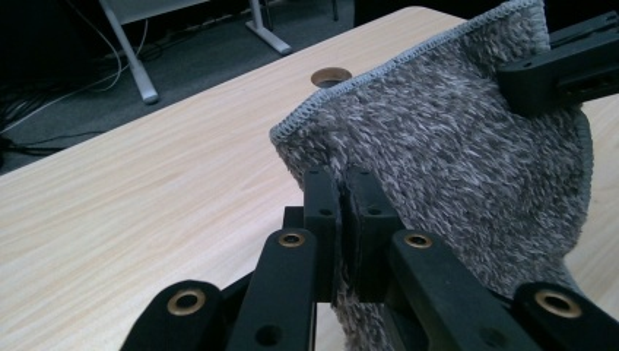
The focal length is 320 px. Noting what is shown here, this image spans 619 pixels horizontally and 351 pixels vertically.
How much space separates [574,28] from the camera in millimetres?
127

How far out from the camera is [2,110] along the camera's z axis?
156.8 centimetres

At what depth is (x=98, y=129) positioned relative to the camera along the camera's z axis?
4.748 feet

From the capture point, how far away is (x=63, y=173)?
11.97 inches

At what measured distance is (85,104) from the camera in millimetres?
1595

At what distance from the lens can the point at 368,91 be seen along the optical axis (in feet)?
0.37

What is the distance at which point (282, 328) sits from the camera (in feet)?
0.16

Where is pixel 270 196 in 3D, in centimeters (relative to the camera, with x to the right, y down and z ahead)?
(-3.2, 1.7, 26.5)

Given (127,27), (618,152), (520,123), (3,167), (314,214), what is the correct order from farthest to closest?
(127,27) > (3,167) > (618,152) > (520,123) > (314,214)

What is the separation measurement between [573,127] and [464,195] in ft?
0.22

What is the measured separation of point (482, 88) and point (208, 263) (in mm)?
200

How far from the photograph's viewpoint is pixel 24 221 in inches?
10.46

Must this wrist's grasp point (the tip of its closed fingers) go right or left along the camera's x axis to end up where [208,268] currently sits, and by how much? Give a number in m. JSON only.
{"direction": "left", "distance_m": 0.082}

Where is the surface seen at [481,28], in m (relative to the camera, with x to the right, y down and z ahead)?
(0.072, -0.062, 0.133)

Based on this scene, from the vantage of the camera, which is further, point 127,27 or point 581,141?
point 127,27

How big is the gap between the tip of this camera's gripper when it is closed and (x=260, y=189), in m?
0.17

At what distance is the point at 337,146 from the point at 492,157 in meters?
0.07

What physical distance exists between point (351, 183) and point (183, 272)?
181 mm

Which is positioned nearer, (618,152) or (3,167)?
(618,152)

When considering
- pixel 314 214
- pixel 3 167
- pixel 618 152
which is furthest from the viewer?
pixel 3 167

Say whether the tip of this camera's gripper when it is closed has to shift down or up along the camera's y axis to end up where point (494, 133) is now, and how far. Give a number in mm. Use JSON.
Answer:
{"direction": "up", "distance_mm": 25}

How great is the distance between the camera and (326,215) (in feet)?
0.25

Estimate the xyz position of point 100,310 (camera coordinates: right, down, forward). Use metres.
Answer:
(-0.139, 0.090, 0.209)

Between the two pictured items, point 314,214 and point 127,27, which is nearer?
point 314,214

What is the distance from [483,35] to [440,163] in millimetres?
65

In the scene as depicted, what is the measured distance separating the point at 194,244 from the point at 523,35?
23.3cm

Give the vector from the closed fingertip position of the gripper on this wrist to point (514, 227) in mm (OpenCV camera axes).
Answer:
(80, 15, 24)
